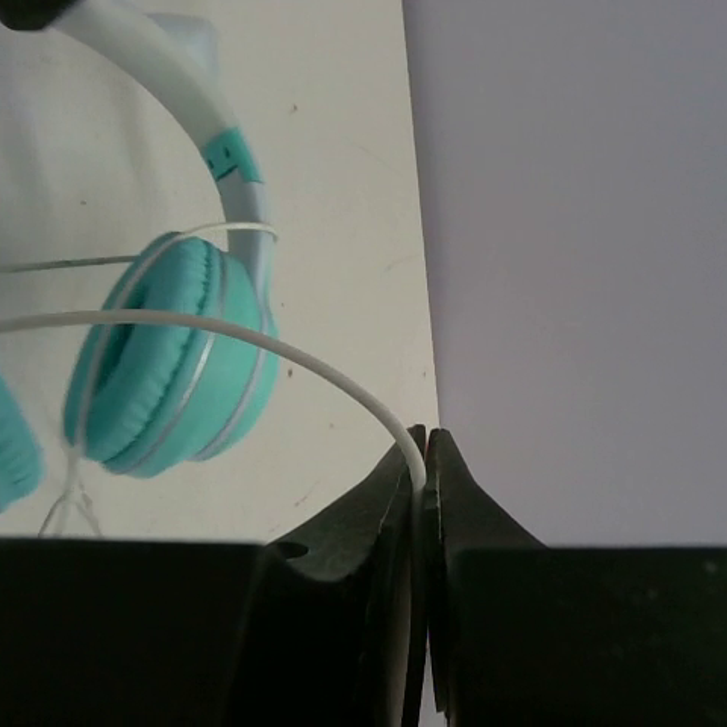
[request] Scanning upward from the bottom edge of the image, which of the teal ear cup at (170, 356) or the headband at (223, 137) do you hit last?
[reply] the headband
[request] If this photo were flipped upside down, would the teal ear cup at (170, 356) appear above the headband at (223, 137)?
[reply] yes
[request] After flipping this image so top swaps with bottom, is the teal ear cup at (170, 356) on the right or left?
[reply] left
